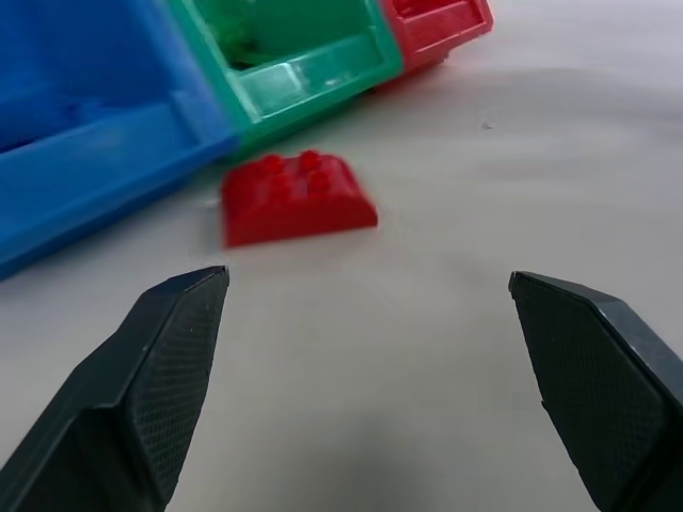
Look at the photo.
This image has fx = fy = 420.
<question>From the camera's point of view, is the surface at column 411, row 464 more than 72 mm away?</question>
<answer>yes</answer>
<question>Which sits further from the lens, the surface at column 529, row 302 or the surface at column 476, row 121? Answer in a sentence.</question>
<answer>Between the surface at column 476, row 121 and the surface at column 529, row 302, the greater distance from the camera belongs to the surface at column 476, row 121.</answer>
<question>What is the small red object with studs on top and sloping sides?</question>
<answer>A toy building block</answer>
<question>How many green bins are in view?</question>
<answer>One</answer>
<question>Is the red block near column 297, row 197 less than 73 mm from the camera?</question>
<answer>no</answer>
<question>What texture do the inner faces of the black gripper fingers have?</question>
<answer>They have a fine grid-like texture.</answer>
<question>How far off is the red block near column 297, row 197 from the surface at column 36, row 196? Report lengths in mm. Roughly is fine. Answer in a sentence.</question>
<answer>The vector from the surface at column 36, row 196 to the red block near column 297, row 197 has a length of 86 mm.</answer>
